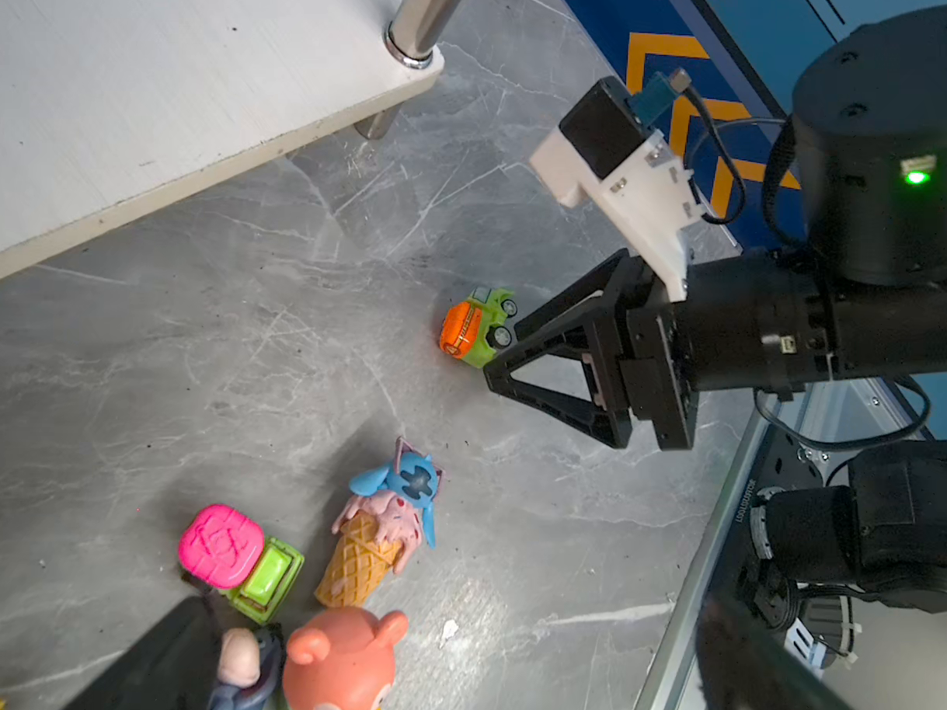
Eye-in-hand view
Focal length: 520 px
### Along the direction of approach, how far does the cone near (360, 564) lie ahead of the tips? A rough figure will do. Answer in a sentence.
Looking down the gripper's axis, the fingertips are behind the cone near (360, 564) by 10 centimetres.

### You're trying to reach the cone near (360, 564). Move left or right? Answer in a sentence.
Horizontally, the cone near (360, 564) is offset from the gripper to the left.

